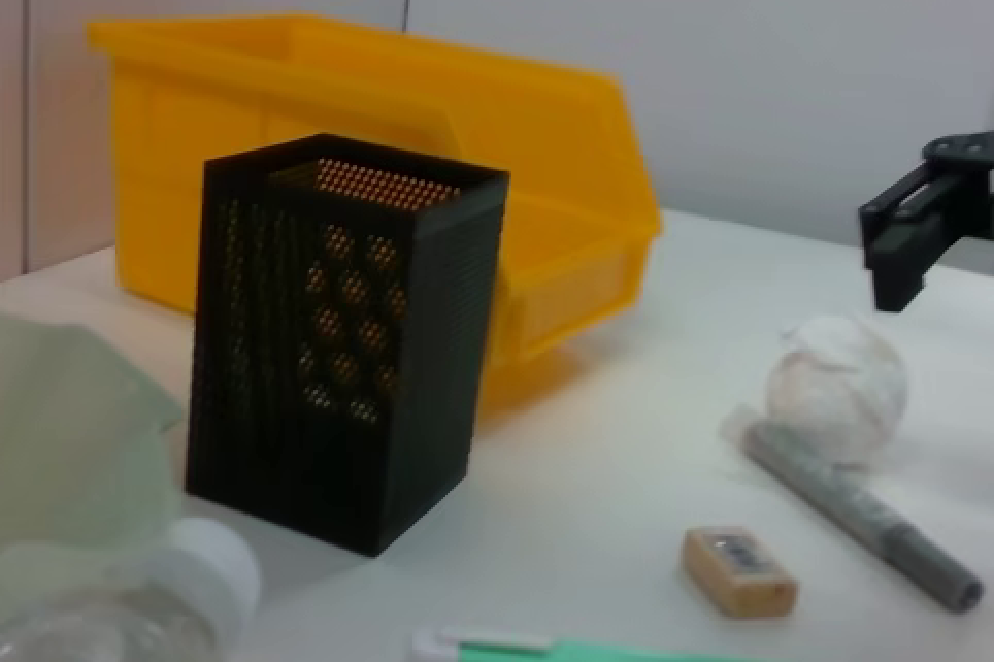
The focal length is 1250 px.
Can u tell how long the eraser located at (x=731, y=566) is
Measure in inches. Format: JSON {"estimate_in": 1.4}
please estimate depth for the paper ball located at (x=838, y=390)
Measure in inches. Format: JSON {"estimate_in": 18.1}
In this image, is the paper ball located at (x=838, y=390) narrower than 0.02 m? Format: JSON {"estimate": false}
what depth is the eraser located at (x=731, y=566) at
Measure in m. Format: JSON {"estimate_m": 0.378}
